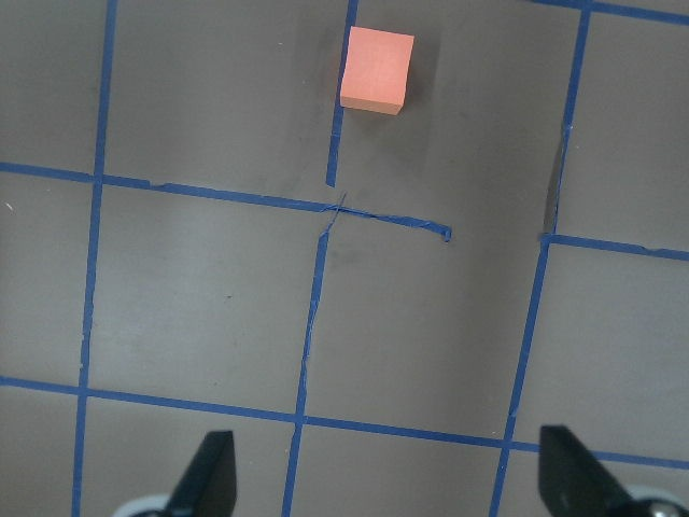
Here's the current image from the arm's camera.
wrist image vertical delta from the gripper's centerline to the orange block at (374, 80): Up by 18.7cm
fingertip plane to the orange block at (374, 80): 32.3cm
